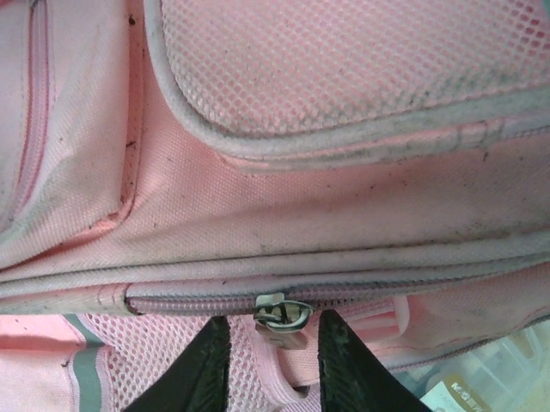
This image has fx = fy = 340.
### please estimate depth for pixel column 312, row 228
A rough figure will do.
4 inches

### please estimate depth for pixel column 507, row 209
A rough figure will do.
3 inches

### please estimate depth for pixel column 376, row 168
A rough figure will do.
4 inches

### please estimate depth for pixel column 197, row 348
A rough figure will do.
3 inches

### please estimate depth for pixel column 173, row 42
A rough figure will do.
3 inches

